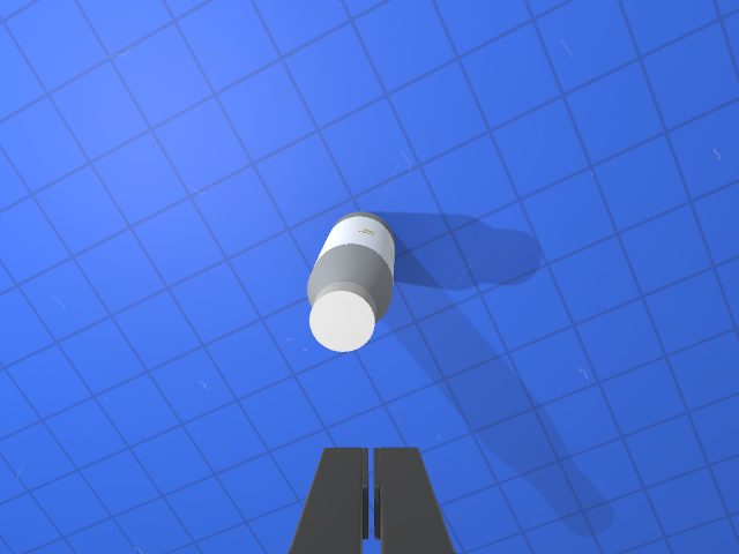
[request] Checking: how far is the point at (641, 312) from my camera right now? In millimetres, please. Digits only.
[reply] 418
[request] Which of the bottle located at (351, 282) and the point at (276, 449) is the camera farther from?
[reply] point at (276, 449)
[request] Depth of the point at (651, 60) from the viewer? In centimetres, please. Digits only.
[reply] 37.0
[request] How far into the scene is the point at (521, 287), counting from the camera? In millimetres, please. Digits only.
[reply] 418
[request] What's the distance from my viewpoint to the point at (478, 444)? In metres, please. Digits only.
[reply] 0.456
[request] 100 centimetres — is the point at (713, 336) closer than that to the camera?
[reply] yes
